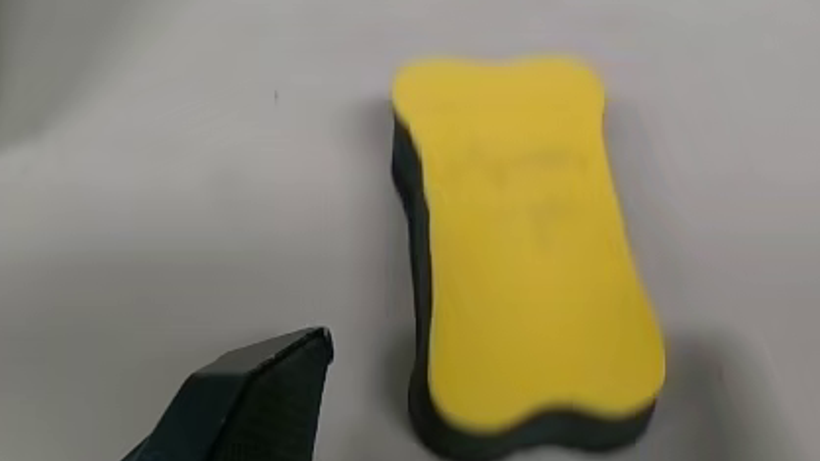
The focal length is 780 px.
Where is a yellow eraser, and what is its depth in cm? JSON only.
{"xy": [526, 257], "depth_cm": 12.0}
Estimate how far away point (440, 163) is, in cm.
12.7
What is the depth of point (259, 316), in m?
0.13
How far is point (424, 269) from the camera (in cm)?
12.2
